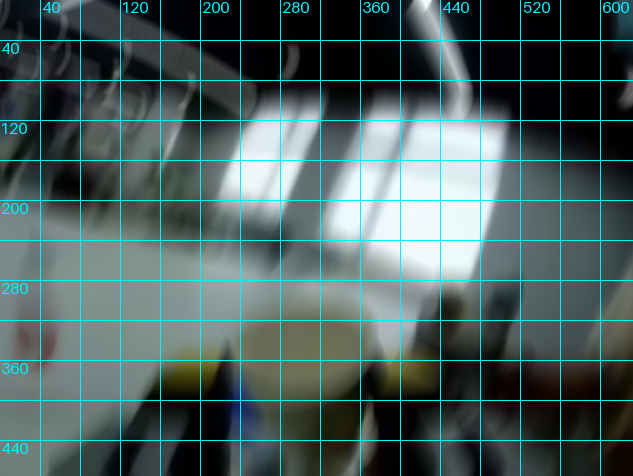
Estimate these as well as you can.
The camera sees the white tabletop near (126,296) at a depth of 0.46 meters.
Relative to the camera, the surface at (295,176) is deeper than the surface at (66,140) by 1.99 meters.
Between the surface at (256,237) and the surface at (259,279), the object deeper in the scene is the surface at (256,237).
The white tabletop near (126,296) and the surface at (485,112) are 3.10 meters apart.
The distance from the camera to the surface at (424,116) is 2.69 meters.
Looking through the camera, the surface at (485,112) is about 2.28 meters away.
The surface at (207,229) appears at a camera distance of 2.81 meters.
